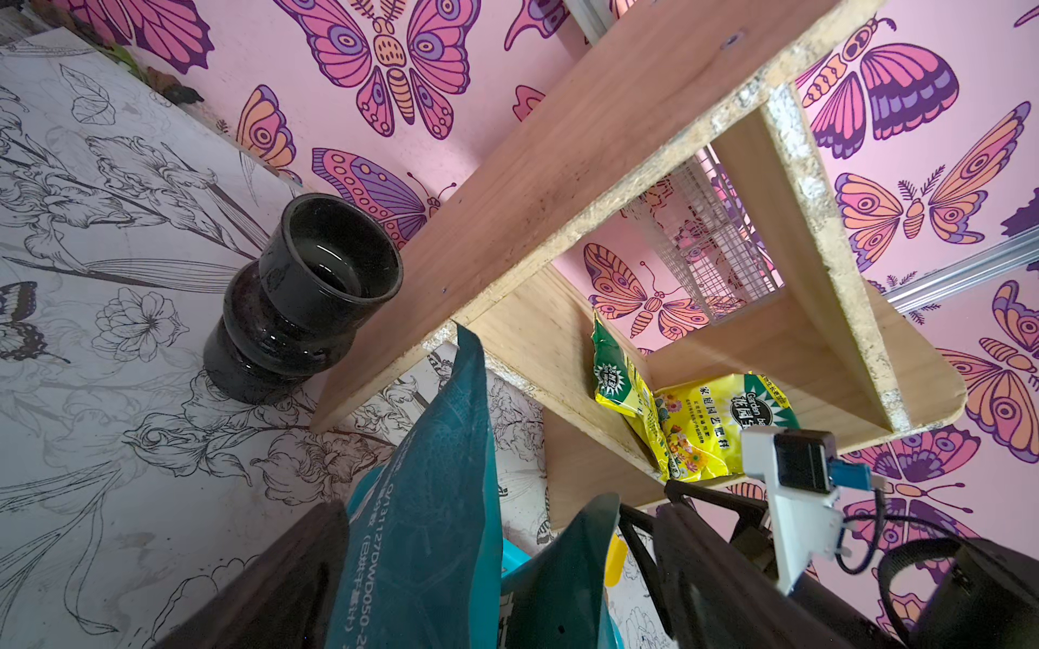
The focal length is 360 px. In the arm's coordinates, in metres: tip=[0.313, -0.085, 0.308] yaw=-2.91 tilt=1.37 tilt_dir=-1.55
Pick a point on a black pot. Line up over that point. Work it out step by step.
Black pot: at (341, 269)
Spot straight below the gripper: (395, 564)
Offset right in the image: about -0.035 m
Offset up in the image: about 0.225 m
Image right, in the arm's axes = (cos(yaw), sin(yaw)) = (cos(-2.91), sin(-2.91)) = (-0.973, -0.230)
Image up, in the arm's axes = (-sin(yaw), cos(yaw)) = (0.230, -0.973)
Move = offset right * image right + offset up * image up = -0.035 * (-0.973, -0.230) + 0.225 * (0.230, -0.973) = (0.086, -0.211) m
Goal = tip + move = (0.313, -0.085) + (0.086, -0.211) = (0.399, -0.296) m
Length of the move = sqrt(0.086^2 + (-0.211)^2) = 0.228 m
Lined up before moving (within 0.02 m)? 0.228 >= 0.02, so no
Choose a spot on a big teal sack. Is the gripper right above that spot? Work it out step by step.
Big teal sack: at (553, 611)
Spot straight below the gripper: (395, 564)
Offset right in the image: about 0.068 m
Offset up in the image: about -0.005 m
Image right, in the arm's axes = (cos(yaw), sin(yaw)) = (cos(-2.91), sin(-2.91)) = (-0.973, -0.230)
Image up, in the arm's axes = (-sin(yaw), cos(yaw)) = (0.230, -0.973)
Move = offset right * image right + offset up * image up = 0.068 * (-0.973, -0.230) + (-0.005) * (0.230, -0.973) = (-0.067, -0.011) m
Goal = tip + move = (0.313, -0.085) + (-0.067, -0.011) = (0.246, -0.096) m
Length of the move = sqrt((-0.067)^2 + (-0.011)^2) = 0.068 m
Lined up (within 0.02 m)? 0.068 >= 0.02, so no
